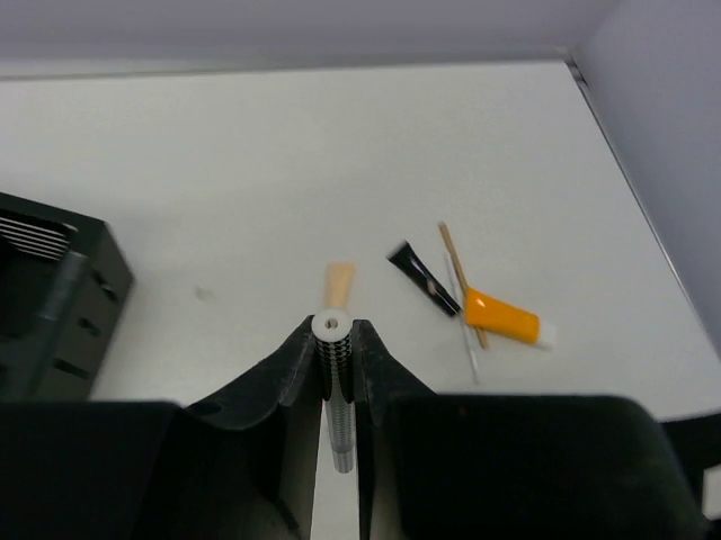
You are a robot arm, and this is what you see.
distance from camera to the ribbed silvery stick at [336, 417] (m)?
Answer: 0.149 m
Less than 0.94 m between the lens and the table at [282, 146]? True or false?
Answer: true
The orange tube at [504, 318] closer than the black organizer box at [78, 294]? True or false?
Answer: false
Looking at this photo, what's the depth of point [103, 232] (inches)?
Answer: 11.4 in
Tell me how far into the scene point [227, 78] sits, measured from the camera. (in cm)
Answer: 50.7 cm
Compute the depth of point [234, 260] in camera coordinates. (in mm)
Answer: 439 mm
